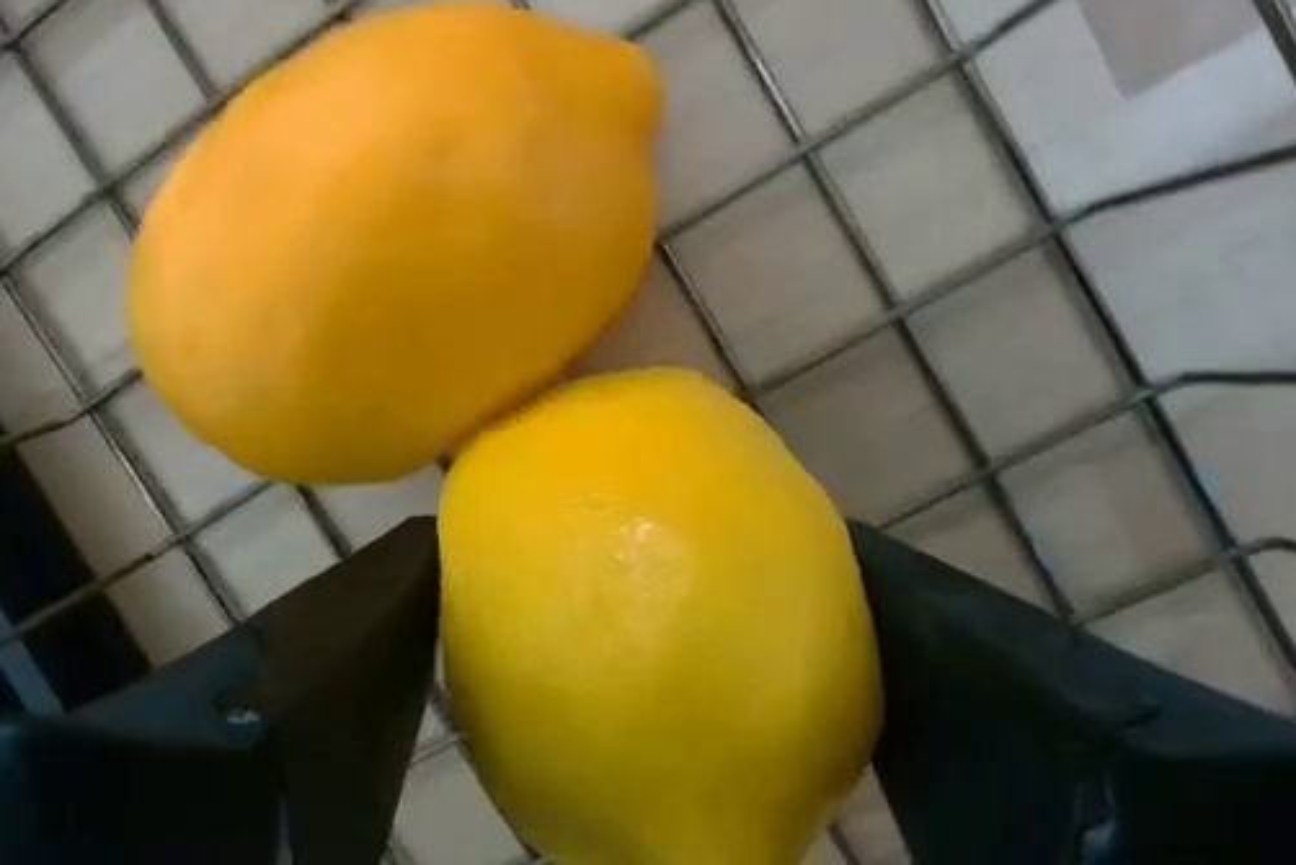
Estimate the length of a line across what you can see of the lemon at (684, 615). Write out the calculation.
True size ~ 4.4 cm
Edge pixels: (442, 615), (871, 615)
Apparent size = 871 - 442 = 429 px
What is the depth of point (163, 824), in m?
0.044
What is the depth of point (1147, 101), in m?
0.117
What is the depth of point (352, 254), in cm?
8.8
